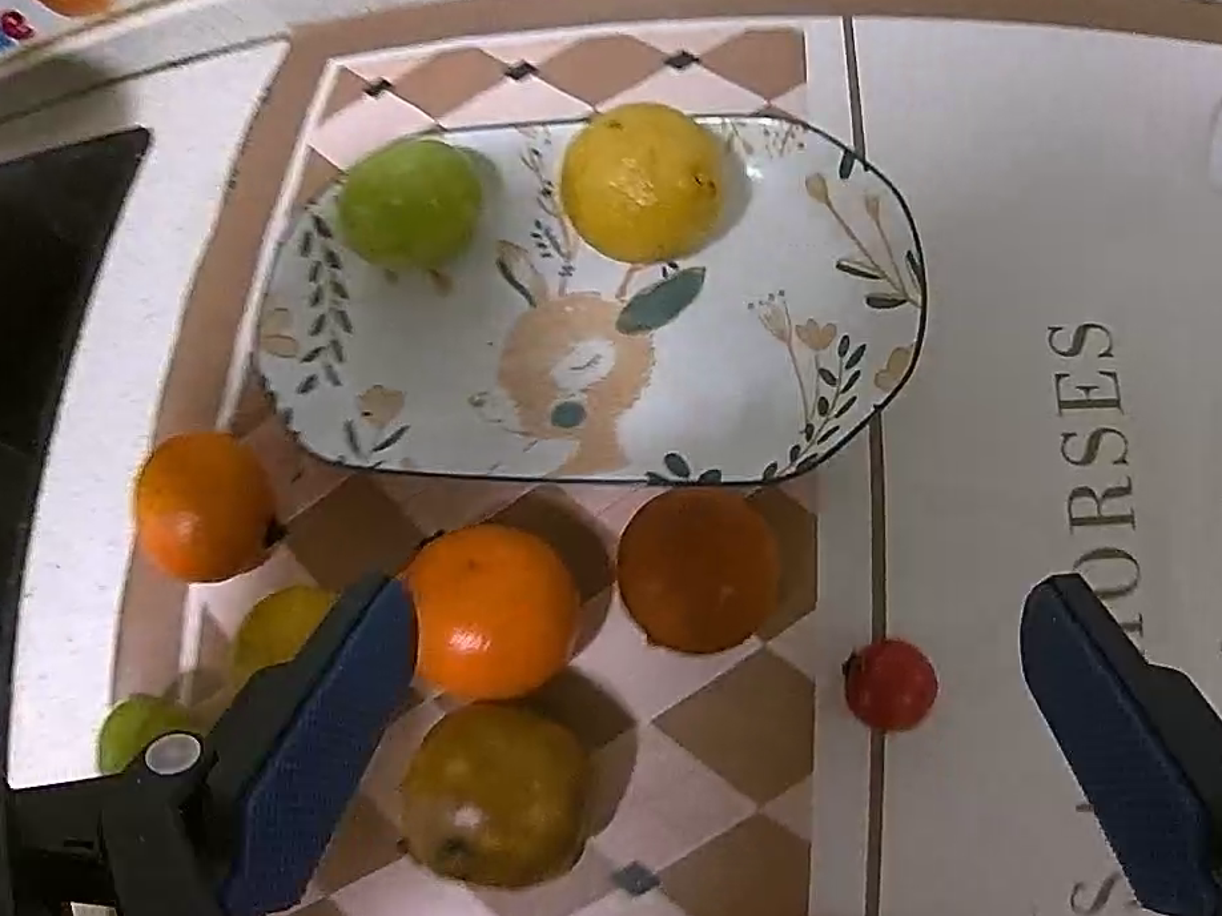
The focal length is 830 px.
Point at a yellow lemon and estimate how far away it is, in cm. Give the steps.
Position in the image: (643, 181)
Edges: (558, 179), (730, 188)
Size in the image = sqrt((730 - 558)^2 + (188 - 179)^2) = 172 px
True size ≈ 6.3 cm
Depth = focal length * true size / size in the image = 830 * 6.3 / 172 = 30.4 cm
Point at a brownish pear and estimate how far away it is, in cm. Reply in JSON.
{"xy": [493, 794], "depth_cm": 21.3}
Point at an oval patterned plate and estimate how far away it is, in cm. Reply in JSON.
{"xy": [803, 385], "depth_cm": 30.6}
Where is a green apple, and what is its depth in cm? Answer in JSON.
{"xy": [410, 201], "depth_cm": 30.6}
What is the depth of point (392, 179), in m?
0.305
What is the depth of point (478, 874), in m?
0.208
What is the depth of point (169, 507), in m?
0.267
